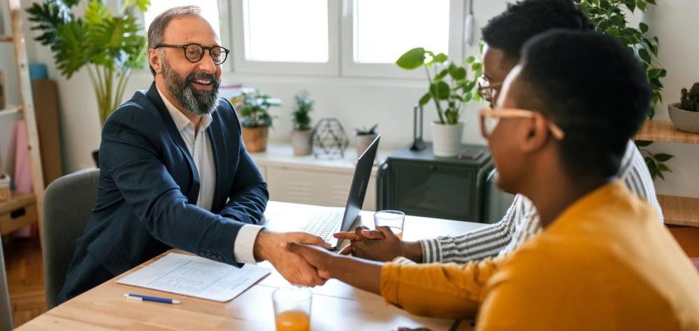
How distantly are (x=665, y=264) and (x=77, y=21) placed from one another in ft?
11.8

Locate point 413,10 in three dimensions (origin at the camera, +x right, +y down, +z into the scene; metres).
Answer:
(0.36, -0.86, 3.63)

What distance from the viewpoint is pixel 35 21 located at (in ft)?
12.4

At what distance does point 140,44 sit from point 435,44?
1742 mm

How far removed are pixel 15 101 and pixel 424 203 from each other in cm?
283

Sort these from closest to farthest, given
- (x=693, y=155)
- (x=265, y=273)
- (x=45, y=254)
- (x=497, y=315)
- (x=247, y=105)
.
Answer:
(x=497, y=315) → (x=265, y=273) → (x=45, y=254) → (x=693, y=155) → (x=247, y=105)

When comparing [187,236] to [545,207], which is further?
[187,236]

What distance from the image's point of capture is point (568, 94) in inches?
38.2

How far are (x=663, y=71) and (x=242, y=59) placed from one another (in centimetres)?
238

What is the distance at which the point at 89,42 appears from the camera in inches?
148

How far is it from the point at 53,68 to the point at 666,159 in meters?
3.82

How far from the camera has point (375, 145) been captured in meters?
1.95

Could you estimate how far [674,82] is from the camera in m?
2.96

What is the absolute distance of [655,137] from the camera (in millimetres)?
2611

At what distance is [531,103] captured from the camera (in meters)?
1.02

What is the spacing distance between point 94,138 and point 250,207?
2856mm

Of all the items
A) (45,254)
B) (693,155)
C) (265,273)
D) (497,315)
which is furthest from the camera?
(693,155)

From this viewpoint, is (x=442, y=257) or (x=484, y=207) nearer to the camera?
(x=442, y=257)

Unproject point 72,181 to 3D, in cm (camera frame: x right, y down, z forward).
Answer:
(-87, 5, 206)

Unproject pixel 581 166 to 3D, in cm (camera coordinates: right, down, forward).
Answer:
(36, 0, 102)

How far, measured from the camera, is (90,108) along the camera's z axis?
14.6 ft

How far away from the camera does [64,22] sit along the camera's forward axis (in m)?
3.81
